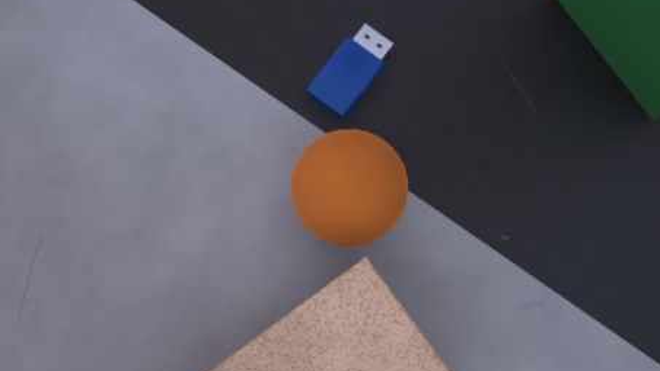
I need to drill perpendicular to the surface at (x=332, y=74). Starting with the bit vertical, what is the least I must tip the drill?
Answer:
about 1°
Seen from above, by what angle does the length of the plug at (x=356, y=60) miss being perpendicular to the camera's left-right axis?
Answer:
about 42°
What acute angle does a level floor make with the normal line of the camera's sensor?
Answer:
about 83°
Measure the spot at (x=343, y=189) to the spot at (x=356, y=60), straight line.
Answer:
about 7 centimetres
